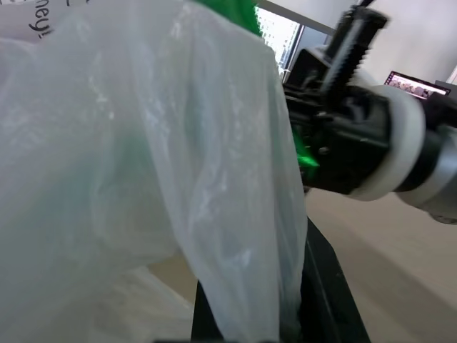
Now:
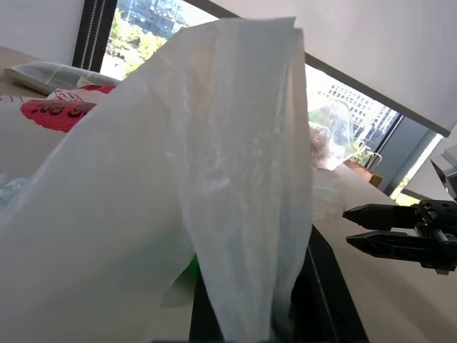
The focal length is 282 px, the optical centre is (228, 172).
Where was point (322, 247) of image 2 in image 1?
on the gripper
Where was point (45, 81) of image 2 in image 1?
out of view
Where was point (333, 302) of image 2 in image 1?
on the gripper
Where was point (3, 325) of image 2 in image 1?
out of view
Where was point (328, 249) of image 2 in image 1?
on the gripper
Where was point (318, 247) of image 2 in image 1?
on the gripper
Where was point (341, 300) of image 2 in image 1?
on the gripper
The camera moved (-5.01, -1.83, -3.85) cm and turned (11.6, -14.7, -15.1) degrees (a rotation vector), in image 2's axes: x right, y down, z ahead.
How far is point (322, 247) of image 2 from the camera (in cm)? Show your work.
Match in image 1: it moves with the camera, so can't triangulate
Depth ≈ 6.9 cm
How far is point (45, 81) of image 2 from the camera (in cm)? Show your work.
Match in image 1: out of view, so can't triangulate
Depth ≈ 36.6 cm
